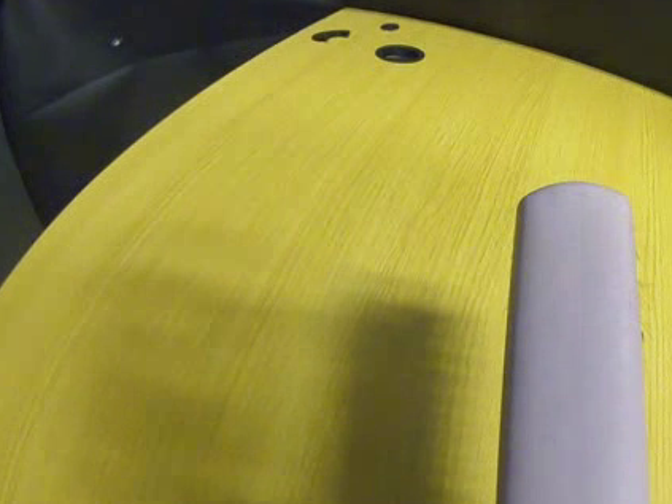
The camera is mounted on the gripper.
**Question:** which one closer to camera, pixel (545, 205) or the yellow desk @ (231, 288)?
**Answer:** Pixel (545, 205)

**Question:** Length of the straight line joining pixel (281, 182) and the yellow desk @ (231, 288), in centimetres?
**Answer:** 10.6 cm

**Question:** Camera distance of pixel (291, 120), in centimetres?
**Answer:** 42.9 cm

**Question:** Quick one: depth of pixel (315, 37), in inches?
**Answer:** 22.5 in

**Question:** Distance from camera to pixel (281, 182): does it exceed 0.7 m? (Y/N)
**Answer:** N

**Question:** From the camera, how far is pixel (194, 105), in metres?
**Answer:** 0.451 m

